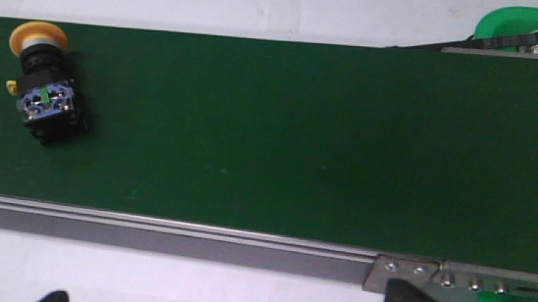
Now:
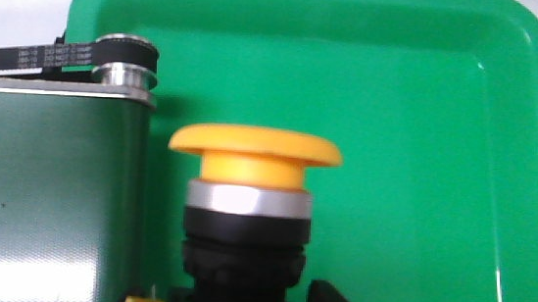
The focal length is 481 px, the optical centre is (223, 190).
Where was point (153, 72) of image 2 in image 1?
out of view
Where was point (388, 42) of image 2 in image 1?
out of view
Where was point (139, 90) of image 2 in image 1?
out of view
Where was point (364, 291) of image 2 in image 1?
out of view
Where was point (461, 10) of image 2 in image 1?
out of view
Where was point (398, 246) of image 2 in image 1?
out of view
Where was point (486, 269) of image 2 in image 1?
out of view
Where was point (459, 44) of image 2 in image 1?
out of view
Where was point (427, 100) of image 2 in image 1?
out of view
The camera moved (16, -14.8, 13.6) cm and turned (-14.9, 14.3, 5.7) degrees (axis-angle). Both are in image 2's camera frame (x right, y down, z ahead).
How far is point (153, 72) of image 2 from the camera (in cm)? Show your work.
In image 1: out of view, so can't triangulate
Depth ≈ 20.5 cm
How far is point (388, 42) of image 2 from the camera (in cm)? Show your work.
In image 1: out of view, so can't triangulate
Depth ≈ 28.9 cm
